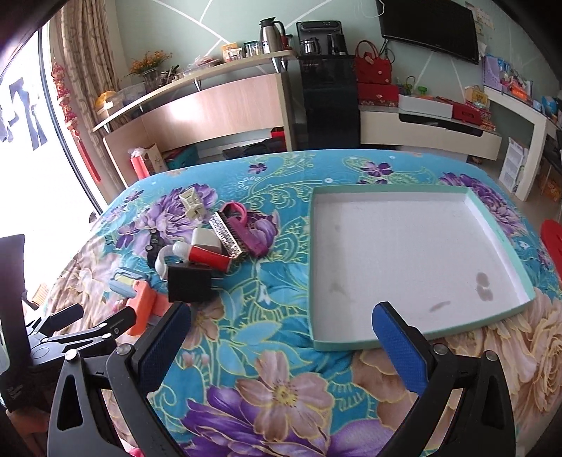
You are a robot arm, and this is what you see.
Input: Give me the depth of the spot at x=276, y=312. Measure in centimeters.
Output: 21.2 cm.
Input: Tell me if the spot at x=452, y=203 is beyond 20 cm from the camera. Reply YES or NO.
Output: YES.
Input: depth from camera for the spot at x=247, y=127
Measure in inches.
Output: 53.3 in.
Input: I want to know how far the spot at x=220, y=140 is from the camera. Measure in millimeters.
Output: 1592 mm.
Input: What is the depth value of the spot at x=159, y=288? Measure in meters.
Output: 0.255 m.
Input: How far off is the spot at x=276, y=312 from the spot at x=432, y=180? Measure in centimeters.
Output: 36.6 cm.
